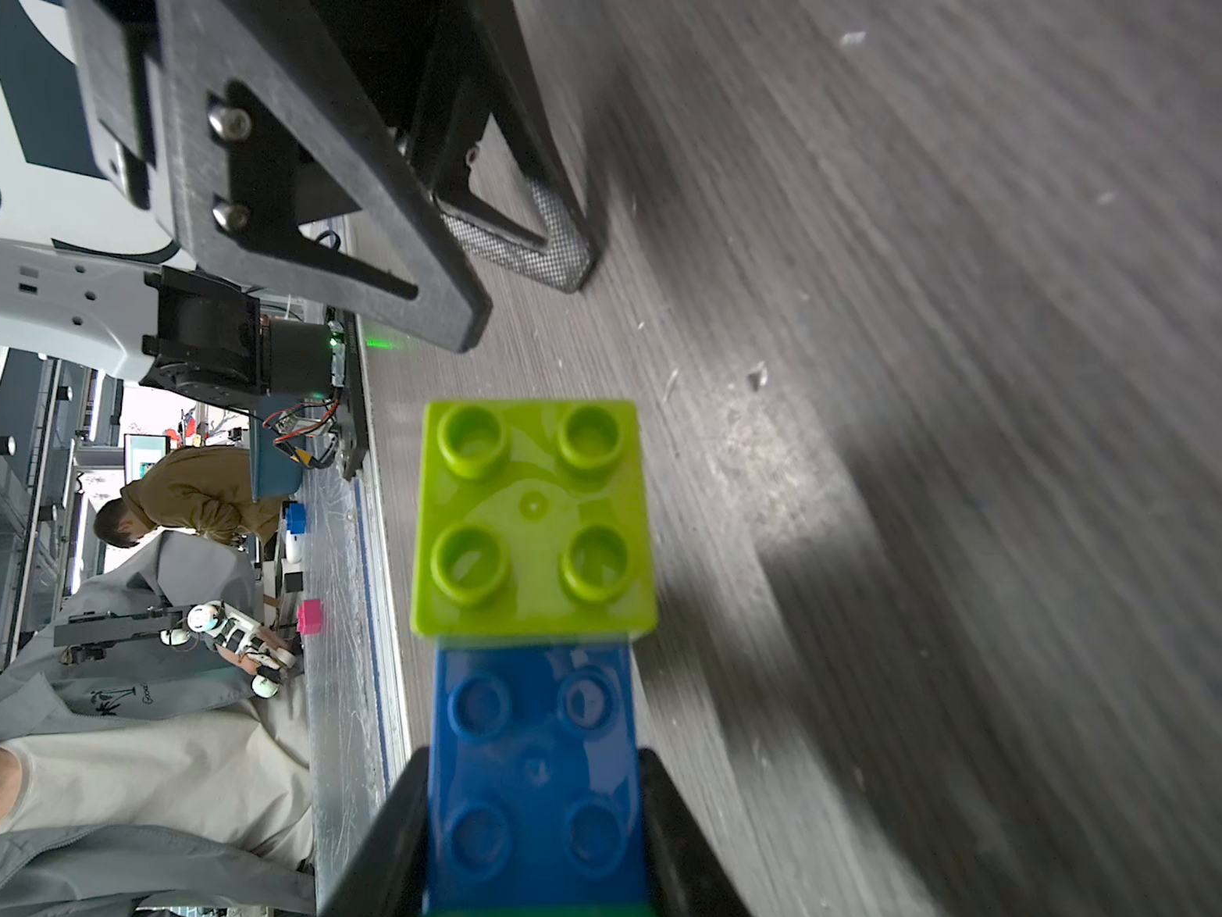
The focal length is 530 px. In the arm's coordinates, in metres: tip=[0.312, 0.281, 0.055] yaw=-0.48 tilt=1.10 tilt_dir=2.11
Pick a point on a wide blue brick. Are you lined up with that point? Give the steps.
Wide blue brick: at (537, 745)
Where the gripper would land if lowered vertically: (720, 720)
Offset right in the picture ≈ 0.016 m (measured parallel to the ground, though from here the point appears left of the landing spot)
Offset up in the picture ≈ 0.014 m (measured parallel to the ground, though from here the point appears below the landing spot)
Picture right, in the arm's axes = (cos(yaw), sin(yaw)) = (cos(-0.48), sin(-0.48)) = (0.887, -0.462)
Picture up, in the arm's axes = (-sin(yaw), cos(yaw)) = (0.462, 0.887)
Move = offset right × picture right + offset up × picture up = 0.016 × (0.887, -0.462) + 0.014 × (0.462, 0.887) = (0.021, 0.005) m
Target = tip + move = (0.312, 0.281) + (0.021, 0.005) = (0.333, 0.286) m
Length of the move = √(0.021² + 0.005²) = 0.022 m
Lined up (within 0.02 m)? 0.022 ≥ 0.02, so no
